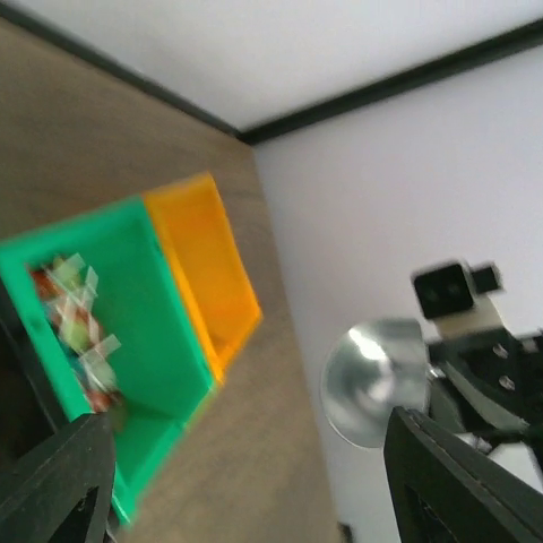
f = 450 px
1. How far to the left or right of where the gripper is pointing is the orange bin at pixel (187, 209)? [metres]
That's 0.056m left.
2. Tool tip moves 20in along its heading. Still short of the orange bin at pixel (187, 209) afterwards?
No.
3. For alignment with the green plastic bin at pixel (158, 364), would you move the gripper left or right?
The answer is left.
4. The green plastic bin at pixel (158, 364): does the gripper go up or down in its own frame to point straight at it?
Go down.
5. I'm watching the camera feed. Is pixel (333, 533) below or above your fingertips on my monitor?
Pixel (333, 533) appears below the fingertips in the picture.
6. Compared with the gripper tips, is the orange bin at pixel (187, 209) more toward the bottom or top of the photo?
The orange bin at pixel (187, 209) is closer to the top edge than the gripper tips.
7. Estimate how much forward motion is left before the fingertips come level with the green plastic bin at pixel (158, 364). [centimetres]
About 18.6cm.
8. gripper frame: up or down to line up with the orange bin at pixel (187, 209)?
Move the gripper down.
